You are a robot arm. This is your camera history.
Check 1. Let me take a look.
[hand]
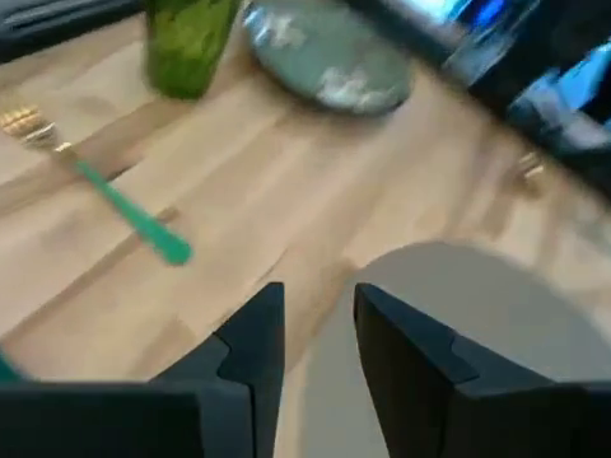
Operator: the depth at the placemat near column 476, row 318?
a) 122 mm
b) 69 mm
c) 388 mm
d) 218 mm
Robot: c
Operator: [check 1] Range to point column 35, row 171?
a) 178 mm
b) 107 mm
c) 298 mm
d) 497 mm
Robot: c
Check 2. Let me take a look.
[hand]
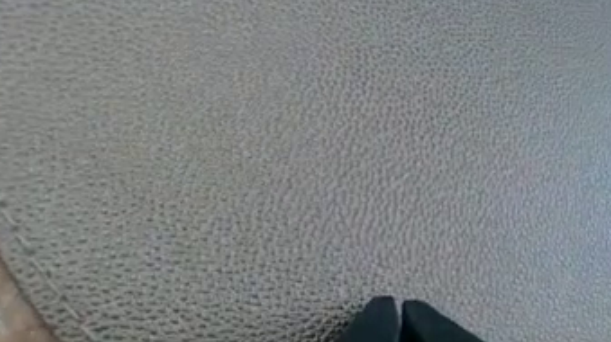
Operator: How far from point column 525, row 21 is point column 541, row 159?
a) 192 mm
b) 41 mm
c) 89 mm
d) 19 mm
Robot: b
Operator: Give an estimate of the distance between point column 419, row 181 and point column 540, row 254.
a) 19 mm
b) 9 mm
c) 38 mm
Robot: c
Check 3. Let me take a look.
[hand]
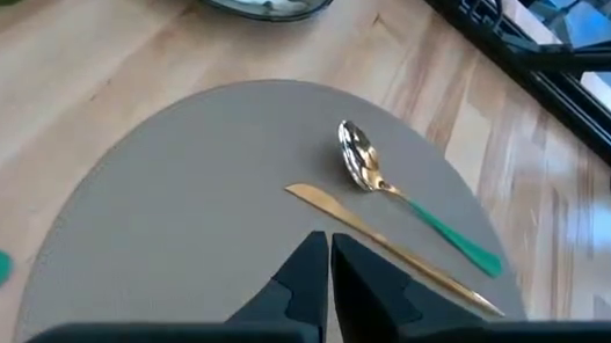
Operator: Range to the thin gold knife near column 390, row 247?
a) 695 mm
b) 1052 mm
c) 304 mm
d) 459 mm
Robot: c
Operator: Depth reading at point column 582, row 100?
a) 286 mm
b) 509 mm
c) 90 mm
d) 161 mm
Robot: b
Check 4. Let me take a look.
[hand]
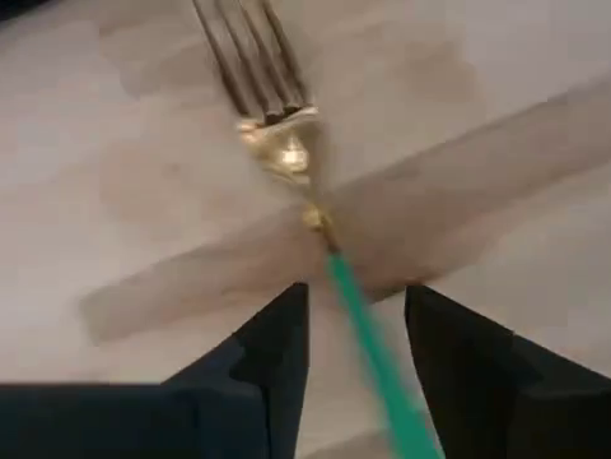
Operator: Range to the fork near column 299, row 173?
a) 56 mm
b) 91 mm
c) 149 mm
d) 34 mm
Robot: c
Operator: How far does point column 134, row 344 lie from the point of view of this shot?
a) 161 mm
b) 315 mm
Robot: a
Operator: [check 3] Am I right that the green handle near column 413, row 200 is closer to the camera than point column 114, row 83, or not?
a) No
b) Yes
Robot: a
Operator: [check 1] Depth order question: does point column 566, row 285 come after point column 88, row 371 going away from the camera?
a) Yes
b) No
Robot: a
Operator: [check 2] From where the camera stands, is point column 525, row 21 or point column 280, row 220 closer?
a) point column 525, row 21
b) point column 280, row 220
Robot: b
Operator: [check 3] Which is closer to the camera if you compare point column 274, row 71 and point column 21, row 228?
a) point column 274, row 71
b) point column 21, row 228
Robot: b
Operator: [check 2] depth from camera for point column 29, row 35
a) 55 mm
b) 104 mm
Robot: b
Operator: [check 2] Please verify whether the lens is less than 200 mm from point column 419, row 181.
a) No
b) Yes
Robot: b
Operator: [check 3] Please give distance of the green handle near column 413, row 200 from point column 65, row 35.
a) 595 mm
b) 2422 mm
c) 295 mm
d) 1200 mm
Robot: c
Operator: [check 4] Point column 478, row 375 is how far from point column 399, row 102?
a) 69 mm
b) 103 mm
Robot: b
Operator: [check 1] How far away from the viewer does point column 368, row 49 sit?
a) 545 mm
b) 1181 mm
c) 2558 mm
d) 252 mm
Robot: a
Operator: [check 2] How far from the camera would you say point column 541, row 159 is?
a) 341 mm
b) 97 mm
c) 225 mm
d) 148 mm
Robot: d
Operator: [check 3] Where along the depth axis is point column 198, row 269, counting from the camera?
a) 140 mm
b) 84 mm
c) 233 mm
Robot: c
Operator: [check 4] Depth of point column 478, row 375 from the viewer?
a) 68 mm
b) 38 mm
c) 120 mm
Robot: a
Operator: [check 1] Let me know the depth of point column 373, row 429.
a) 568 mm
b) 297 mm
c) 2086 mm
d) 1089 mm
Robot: b
